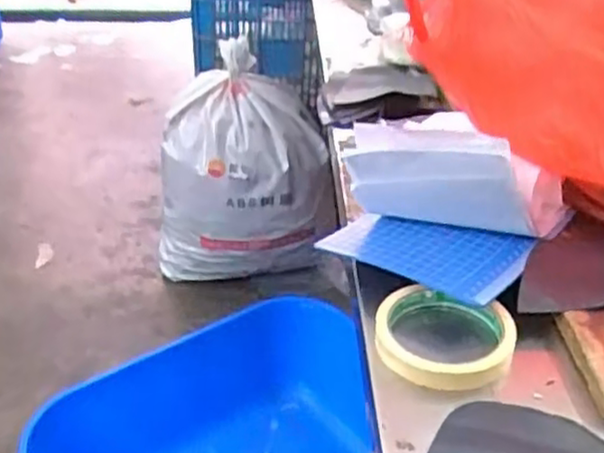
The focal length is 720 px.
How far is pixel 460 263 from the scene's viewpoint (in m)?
0.561

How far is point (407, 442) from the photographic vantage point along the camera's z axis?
42.8 cm

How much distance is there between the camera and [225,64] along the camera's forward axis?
1.564m

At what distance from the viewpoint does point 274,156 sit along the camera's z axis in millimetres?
1499

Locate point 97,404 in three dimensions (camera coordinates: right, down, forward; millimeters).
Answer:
(-351, 307, 1245)

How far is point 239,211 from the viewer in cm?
155.2

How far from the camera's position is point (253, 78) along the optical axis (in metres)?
1.562

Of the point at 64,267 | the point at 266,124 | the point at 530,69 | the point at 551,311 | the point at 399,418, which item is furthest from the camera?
the point at 64,267

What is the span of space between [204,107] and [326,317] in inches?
21.06

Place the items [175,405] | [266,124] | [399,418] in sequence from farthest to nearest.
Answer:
[266,124] → [175,405] → [399,418]

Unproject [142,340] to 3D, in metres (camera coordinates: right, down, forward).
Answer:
(-0.348, 0.249, 1.575)

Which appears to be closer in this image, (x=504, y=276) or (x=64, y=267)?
(x=504, y=276)

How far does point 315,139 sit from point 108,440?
2.456ft

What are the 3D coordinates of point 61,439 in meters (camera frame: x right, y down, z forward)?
(-0.399, 0.353, 1.203)

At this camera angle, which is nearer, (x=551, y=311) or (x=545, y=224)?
(x=551, y=311)

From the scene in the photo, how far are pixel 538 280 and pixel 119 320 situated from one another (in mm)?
1218

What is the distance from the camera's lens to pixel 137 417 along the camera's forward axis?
1266 millimetres

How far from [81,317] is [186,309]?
0.232 meters

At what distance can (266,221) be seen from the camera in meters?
1.596

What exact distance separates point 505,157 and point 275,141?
1066mm

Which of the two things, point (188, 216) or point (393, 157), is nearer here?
point (393, 157)

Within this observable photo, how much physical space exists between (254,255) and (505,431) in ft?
4.222

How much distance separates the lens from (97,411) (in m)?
1.243
